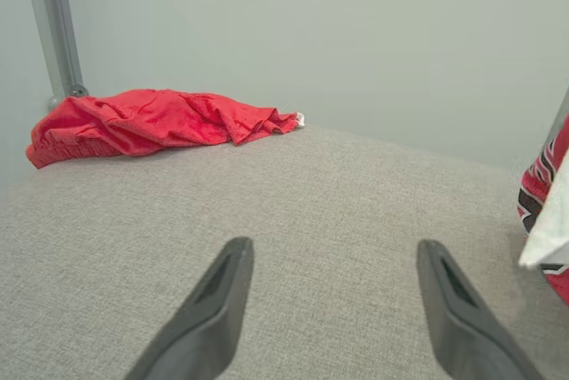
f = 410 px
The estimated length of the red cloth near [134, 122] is 0.237 m.
